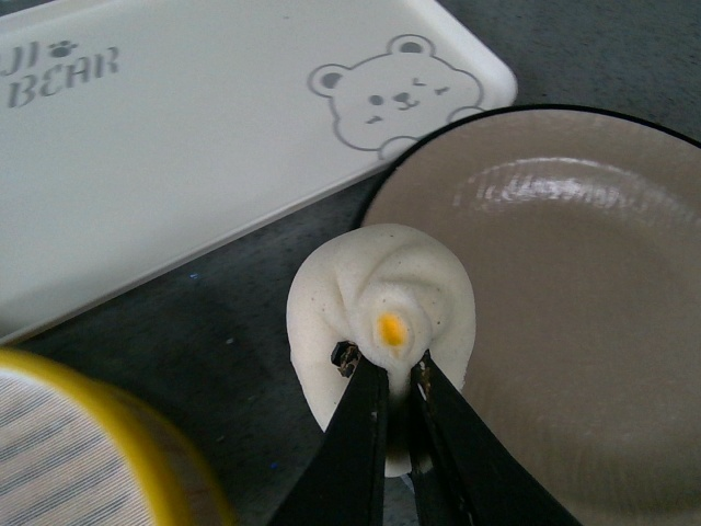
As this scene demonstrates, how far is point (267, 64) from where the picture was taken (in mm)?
325

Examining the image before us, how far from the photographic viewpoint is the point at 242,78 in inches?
12.59

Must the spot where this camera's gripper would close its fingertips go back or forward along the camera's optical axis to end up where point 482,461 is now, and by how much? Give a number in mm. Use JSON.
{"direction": "back", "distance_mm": 36}

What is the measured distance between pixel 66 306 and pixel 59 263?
2.9cm

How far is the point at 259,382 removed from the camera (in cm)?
21.2

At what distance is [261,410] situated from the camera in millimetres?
206

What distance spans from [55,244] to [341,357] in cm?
22.9

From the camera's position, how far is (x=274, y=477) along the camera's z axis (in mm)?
194

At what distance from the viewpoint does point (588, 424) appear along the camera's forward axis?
0.618 feet

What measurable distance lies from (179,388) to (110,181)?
0.146m

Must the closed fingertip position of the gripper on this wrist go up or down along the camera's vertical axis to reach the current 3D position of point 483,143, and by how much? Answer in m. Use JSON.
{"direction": "up", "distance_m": 0.088}

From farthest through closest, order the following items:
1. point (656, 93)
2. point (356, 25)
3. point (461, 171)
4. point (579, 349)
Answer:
point (356, 25) > point (656, 93) > point (461, 171) > point (579, 349)

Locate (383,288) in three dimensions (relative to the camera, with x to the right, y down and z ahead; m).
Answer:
(0.007, 0.004, 0.091)

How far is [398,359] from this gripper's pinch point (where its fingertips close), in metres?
0.018

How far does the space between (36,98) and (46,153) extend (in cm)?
6.2

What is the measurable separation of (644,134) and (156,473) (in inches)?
10.76

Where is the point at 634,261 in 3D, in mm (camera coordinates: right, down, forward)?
(147, -5, 223)

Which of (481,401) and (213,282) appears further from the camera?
(213,282)

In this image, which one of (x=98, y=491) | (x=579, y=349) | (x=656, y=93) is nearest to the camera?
(x=98, y=491)

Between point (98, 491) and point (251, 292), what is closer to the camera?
point (98, 491)

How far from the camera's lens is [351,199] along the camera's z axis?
0.849 feet

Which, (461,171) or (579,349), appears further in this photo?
(461,171)

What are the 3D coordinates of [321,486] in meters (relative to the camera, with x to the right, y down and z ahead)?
(-0.004, 0.030, 0.060)

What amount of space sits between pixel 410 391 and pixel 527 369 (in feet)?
0.452

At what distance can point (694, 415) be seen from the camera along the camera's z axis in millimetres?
189

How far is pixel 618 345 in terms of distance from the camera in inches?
8.04

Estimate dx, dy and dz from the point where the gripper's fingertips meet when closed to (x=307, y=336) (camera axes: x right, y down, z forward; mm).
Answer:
(-19, -5, 4)
